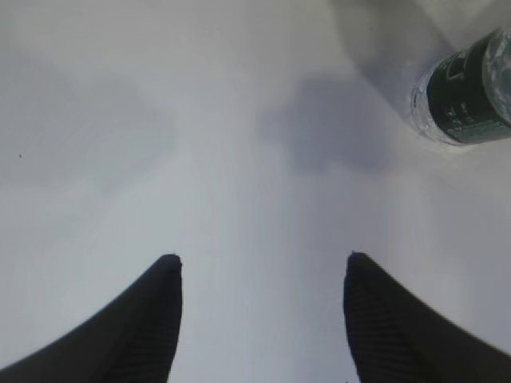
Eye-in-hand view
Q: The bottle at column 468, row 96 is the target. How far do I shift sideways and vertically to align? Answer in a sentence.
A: The end effector points straight at the bottle at column 468, row 96 after shifting 11 centimeters to the right and 4 centimeters up.
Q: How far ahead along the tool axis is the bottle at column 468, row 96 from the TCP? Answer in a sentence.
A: In the gripper's forward direction, the gap from the tips to the bottle at column 468, row 96 measures 11 centimeters.
